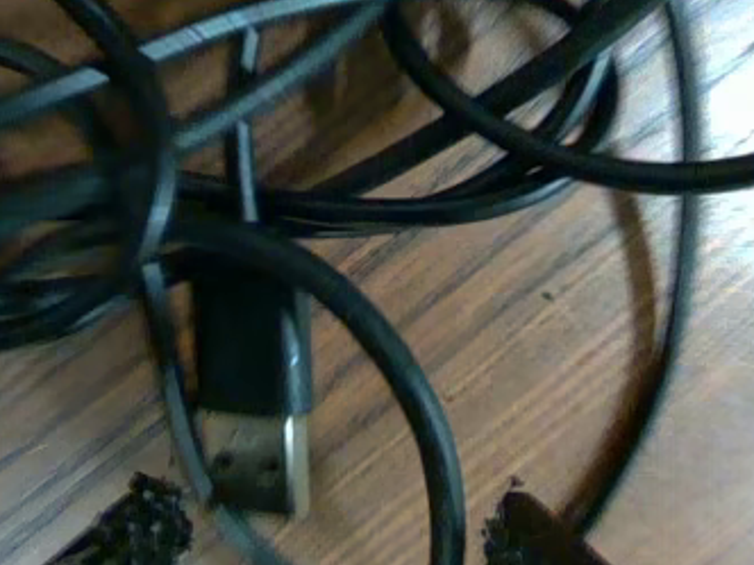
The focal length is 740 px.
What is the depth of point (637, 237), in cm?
11.9
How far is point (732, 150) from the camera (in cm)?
11.8
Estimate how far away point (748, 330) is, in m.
0.128
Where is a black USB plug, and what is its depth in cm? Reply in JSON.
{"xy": [253, 325], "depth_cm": 10.4}
